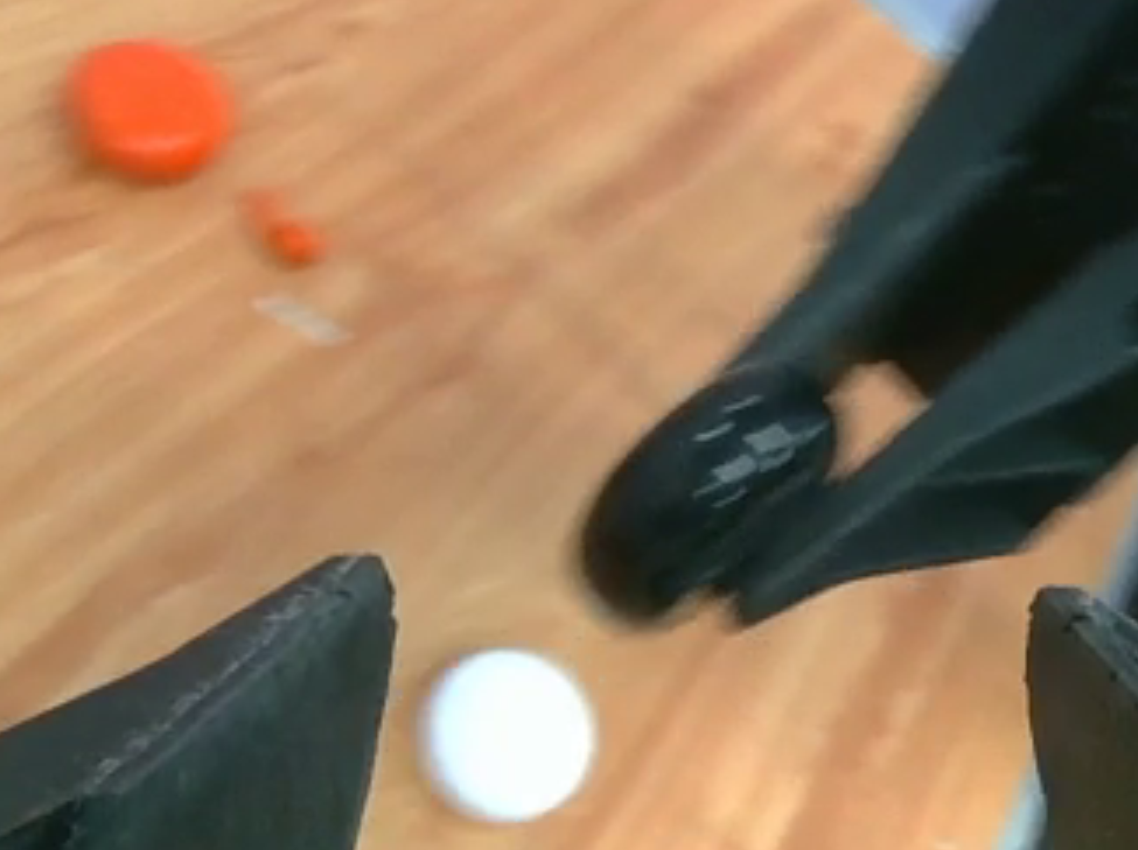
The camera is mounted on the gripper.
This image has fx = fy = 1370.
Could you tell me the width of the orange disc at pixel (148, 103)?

~48 mm

